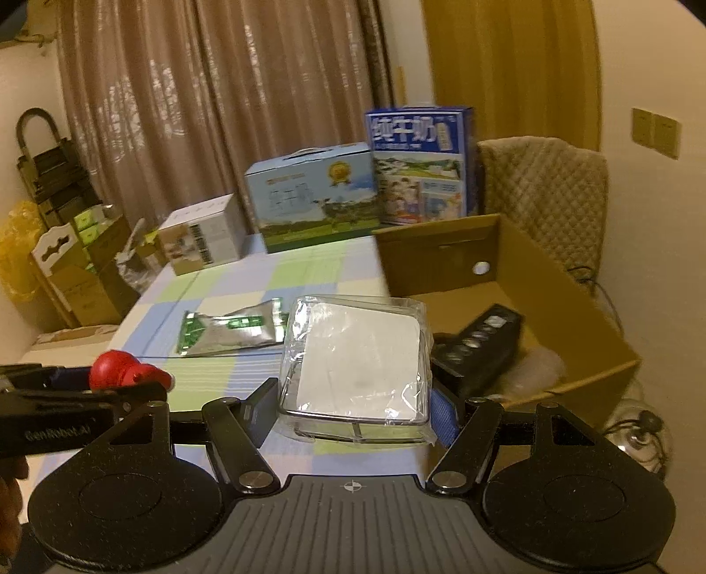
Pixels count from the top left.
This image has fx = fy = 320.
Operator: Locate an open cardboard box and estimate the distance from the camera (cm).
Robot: (551, 282), 36.0 cm
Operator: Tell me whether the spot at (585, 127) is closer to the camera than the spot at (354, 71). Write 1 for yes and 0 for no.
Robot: 1
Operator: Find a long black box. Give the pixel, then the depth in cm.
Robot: (481, 344), 33.4 cm
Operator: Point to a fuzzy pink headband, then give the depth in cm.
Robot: not in view
